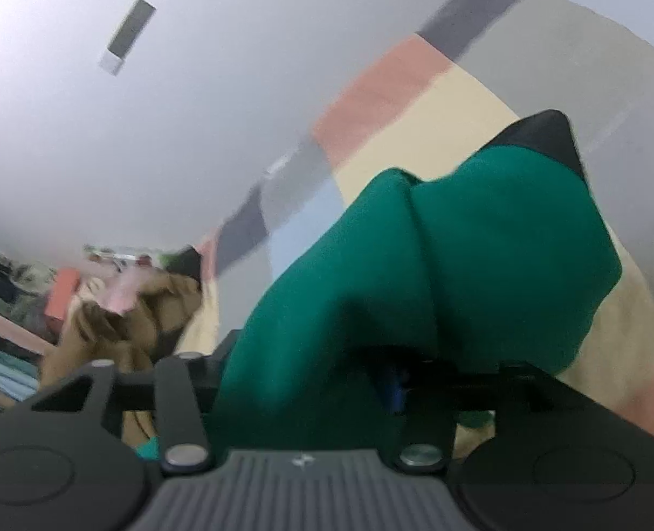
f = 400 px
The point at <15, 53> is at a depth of 116 centimeters.
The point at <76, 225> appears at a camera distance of 183 centimeters.
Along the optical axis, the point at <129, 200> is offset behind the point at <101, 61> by 49 centimeters.
